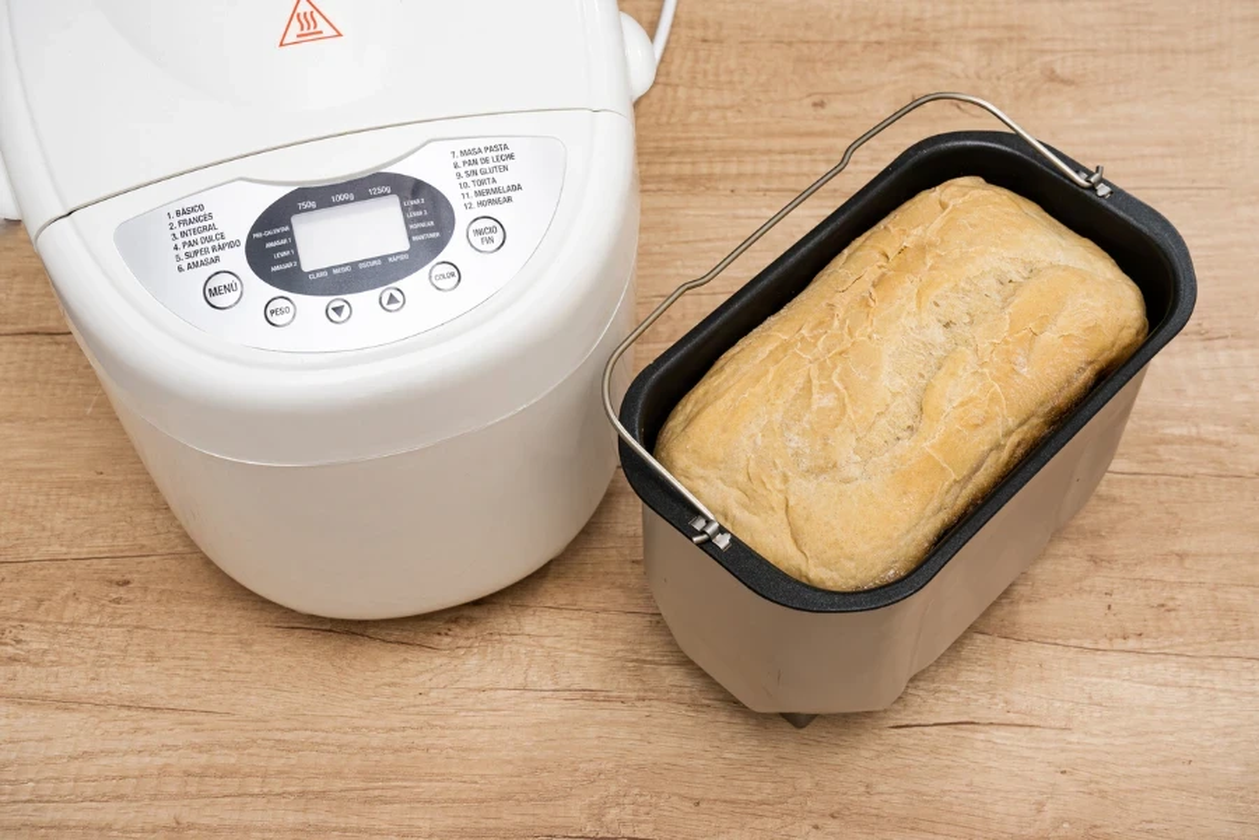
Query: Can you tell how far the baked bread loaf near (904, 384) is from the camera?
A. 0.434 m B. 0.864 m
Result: B. 0.864 m
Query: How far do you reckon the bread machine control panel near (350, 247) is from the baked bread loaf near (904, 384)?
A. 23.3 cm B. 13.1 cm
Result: A. 23.3 cm
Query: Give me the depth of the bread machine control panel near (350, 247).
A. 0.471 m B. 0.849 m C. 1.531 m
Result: B. 0.849 m
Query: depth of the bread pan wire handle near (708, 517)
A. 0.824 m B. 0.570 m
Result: A. 0.824 m
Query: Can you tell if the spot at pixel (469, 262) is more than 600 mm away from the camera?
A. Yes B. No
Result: A. Yes
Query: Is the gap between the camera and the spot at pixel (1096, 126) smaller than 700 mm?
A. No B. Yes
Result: A. No
